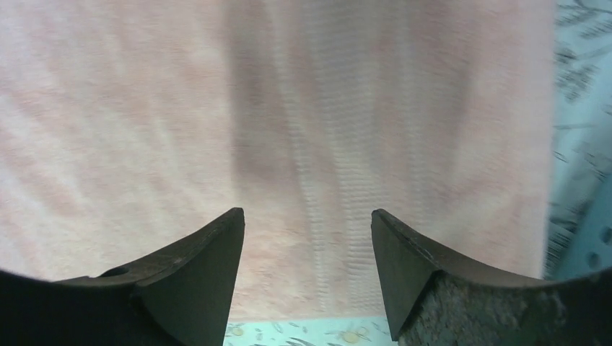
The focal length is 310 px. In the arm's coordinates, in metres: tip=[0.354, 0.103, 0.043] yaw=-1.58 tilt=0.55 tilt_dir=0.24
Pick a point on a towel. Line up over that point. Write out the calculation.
Towel: at (311, 112)
Where the gripper would land: (318, 181)
Gap right in the picture ~ -0.004 m
Gap up in the picture ~ 0.041 m
Picture right, in the arm's axes = (cos(yaw), sin(yaw)) = (cos(-1.58), sin(-1.58)) = (-0.009, -1.000)
Picture up, in the arm's axes = (-sin(yaw), cos(yaw)) = (1.000, -0.009)
Move = gap right * picture right + gap up * picture up = -0.004 * (-0.009, -1.000) + 0.041 * (1.000, -0.009) = (0.041, 0.004) m
Goal = tip + move = (0.354, 0.103) + (0.041, 0.004) = (0.395, 0.107) m
Distance to move = sqrt(0.041**2 + 0.004**2) = 0.041 m
Already lined up (within 0.02 m)? 0.041 >= 0.02, so no
